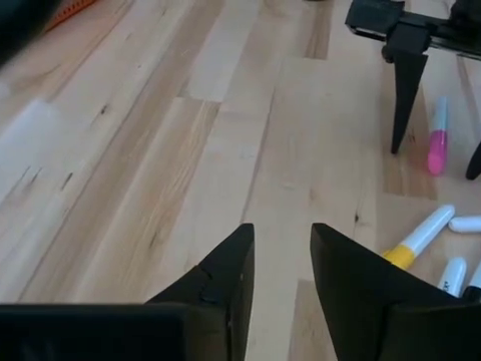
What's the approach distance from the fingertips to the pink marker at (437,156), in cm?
13.7 cm.
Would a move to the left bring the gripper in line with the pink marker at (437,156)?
No.
